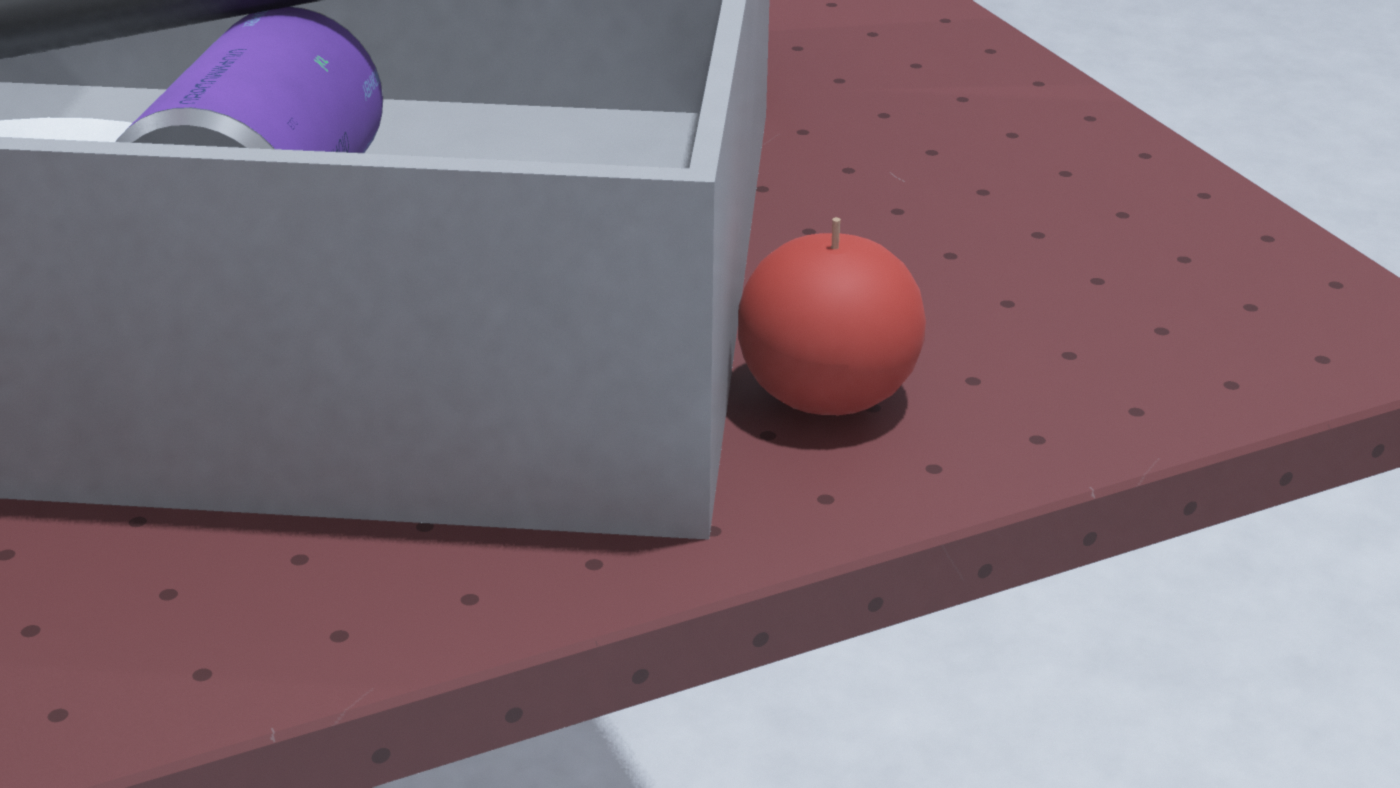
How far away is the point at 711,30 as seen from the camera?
2.766 ft

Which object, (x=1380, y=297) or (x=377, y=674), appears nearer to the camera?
(x=377, y=674)

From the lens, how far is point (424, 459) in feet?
2.00

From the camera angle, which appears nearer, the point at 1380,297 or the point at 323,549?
the point at 323,549

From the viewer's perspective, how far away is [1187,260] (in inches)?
30.18

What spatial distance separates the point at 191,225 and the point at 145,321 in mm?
37

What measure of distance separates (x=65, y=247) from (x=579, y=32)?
0.32 m

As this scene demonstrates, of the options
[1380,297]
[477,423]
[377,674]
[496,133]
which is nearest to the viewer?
[377,674]

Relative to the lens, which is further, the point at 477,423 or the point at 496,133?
the point at 496,133

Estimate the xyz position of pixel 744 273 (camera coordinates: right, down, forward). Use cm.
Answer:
(1.6, -4.4, 75.2)

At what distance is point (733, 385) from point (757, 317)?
0.147 feet

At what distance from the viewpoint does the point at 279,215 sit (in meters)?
0.57

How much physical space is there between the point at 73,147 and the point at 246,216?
5.1cm

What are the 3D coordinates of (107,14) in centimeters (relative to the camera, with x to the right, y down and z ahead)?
(-21.1, -13.5, 73.1)

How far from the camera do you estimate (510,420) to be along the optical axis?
1.972 feet

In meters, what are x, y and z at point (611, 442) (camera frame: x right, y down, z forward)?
(-0.026, 0.014, 0.602)

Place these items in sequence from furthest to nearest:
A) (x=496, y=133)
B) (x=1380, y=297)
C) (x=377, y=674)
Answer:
(x=496, y=133) > (x=1380, y=297) > (x=377, y=674)

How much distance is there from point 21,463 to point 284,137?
0.429 feet

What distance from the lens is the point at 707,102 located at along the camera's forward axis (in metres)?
0.60

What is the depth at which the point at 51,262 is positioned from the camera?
0.58 metres

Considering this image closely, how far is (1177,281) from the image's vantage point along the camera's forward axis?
2.471 feet

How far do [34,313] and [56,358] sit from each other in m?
0.02

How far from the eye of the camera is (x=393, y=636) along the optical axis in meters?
0.58
